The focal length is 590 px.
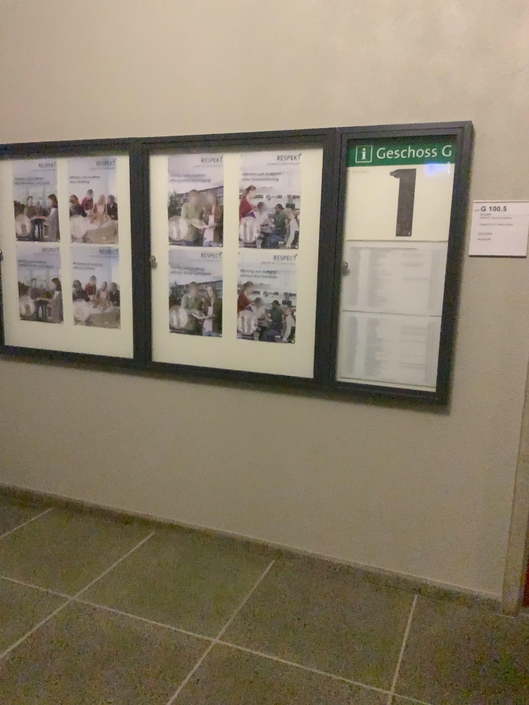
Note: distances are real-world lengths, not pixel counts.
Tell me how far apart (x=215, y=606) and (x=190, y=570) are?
0.30 metres

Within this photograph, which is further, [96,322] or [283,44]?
[96,322]

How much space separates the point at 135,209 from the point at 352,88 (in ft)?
3.82

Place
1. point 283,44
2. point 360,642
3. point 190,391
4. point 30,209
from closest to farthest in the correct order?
point 360,642
point 283,44
point 190,391
point 30,209

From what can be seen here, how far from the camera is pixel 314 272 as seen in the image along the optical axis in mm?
2629

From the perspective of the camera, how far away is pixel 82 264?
10.2 ft

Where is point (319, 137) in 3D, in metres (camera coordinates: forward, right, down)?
(2.49, 0.24, -0.88)

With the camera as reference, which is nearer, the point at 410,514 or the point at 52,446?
the point at 410,514

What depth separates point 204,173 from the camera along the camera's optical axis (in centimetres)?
276

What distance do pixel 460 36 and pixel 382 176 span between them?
1.91ft

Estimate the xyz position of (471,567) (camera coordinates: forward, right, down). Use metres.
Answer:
(2.55, 0.90, 0.96)

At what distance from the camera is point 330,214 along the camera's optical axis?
99.6 inches

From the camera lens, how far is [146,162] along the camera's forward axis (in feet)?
9.27

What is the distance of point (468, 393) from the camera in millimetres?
2455

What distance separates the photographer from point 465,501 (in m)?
2.52

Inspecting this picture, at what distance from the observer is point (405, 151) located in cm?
240

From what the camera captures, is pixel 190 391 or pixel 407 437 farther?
pixel 190 391

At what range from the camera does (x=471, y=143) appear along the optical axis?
2299 millimetres

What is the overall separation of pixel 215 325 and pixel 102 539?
1233 millimetres

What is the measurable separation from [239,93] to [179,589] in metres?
2.21

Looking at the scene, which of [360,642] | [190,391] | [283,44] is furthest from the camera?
[190,391]

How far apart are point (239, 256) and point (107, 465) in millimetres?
1393

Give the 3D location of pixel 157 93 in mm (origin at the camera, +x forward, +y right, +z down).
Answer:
(2781, -503, -1187)
